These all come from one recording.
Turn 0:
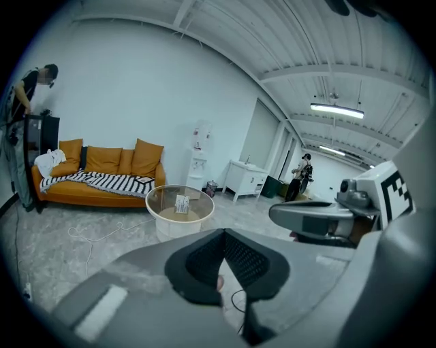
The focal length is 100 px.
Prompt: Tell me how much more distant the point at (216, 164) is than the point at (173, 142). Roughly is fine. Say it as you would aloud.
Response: fifty-three centimetres

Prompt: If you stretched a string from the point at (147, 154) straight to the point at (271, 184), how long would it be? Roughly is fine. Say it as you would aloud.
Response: two hundred eighty-three centimetres

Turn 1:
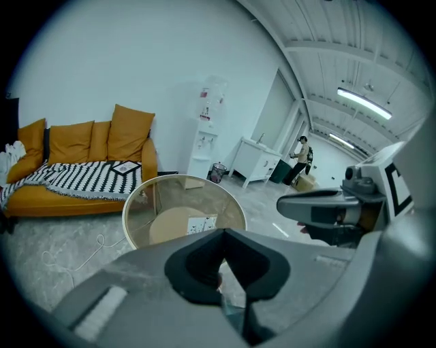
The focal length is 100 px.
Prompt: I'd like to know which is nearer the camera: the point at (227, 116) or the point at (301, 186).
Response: the point at (227, 116)

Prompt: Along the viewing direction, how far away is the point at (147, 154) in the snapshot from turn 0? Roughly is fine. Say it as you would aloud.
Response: one hundred eighteen centimetres

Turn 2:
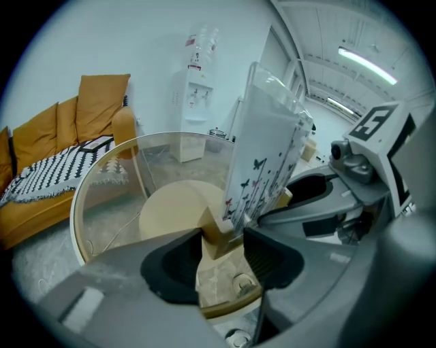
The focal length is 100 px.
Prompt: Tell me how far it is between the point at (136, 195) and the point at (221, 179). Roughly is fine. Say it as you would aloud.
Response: forty-four centimetres

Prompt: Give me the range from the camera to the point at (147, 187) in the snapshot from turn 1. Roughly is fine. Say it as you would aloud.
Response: fifty-one centimetres

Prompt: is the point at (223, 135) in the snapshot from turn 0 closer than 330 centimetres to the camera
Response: yes

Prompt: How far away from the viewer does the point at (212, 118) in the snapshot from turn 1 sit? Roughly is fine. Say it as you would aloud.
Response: ninety-five centimetres

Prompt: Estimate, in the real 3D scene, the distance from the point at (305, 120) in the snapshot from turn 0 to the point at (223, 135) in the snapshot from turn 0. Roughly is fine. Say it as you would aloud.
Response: two hundred fifty-seven centimetres

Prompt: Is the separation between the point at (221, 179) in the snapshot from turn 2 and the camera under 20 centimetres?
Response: no

